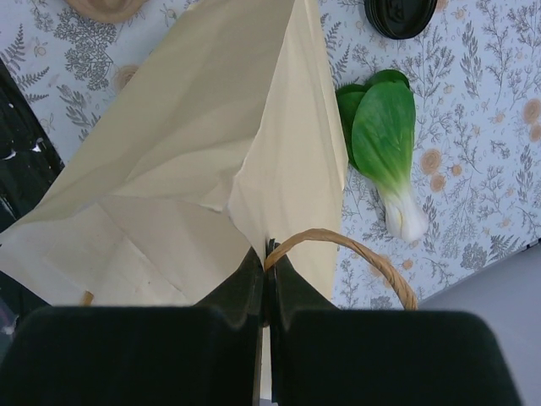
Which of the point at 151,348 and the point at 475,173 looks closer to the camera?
the point at 151,348

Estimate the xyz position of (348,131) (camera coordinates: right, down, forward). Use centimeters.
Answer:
(9.8, -9.5, 41.9)

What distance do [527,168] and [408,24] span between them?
13.87 inches

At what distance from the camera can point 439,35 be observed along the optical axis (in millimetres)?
459

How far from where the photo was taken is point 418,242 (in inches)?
21.79

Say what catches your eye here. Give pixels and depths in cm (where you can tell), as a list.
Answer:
- bok choy (385, 135): 40.3 cm
- bag (195, 144)
- twine handle (355, 249)

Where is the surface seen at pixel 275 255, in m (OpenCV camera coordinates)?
(0.002, 0.018, 0.122)

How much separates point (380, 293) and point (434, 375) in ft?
1.884

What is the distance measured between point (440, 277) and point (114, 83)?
1.937ft

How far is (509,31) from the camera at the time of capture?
1.600 ft

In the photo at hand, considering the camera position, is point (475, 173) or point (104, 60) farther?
point (475, 173)

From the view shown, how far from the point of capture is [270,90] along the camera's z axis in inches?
5.92

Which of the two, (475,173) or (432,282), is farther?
(432,282)

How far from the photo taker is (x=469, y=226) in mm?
575

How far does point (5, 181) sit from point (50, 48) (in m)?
0.154

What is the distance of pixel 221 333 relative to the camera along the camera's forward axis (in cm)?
3.9

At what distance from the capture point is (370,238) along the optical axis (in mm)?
524

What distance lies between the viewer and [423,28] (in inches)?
16.51
